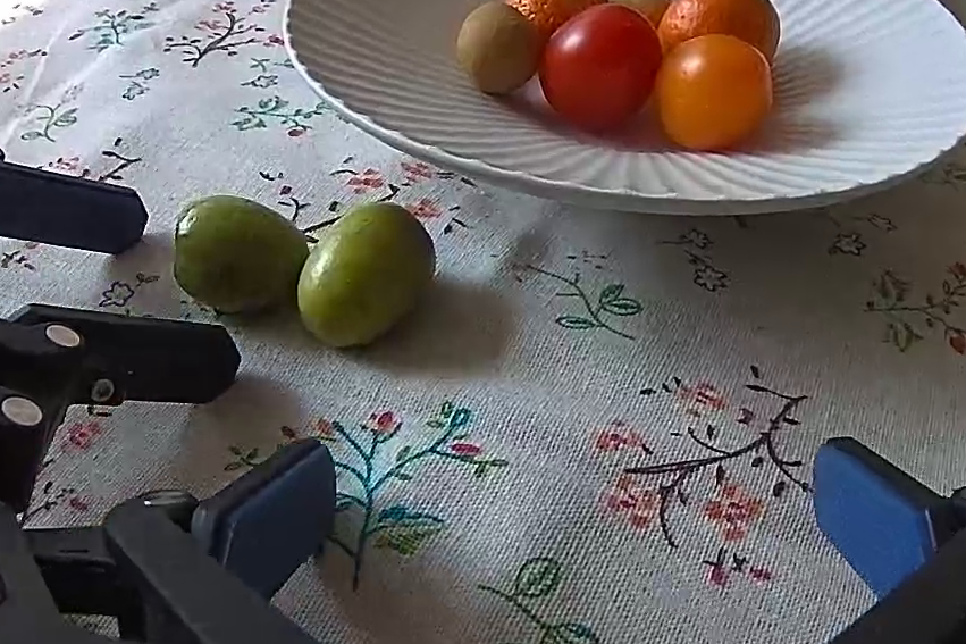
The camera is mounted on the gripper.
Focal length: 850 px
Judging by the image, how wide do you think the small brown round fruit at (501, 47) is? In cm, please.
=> 2.3cm
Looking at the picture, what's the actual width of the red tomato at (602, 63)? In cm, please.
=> 3.2cm
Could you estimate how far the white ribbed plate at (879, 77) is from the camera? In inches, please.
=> 9.5in
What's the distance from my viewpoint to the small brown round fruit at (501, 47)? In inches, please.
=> 9.4in
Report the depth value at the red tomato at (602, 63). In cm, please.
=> 23.0cm
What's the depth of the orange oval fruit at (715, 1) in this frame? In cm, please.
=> 24.2cm
